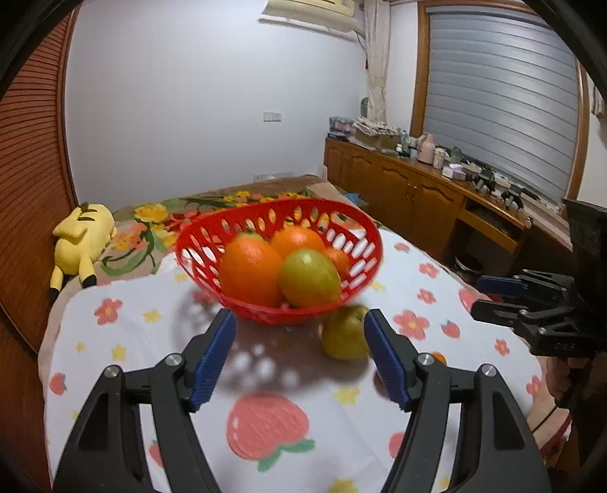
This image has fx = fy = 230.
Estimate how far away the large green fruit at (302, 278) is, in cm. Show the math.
True size ≈ 5.7 cm
Edge pixels: (278, 283), (337, 272)
Apparent size = √((337 - 278)² + (283 - 272)²) = 60 px
Distance = focal length · true size / apparent size = 230 · 5.7 / 60 = 21.9 cm
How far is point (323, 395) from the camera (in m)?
0.205
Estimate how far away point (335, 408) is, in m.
0.193
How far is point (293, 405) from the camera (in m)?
0.195
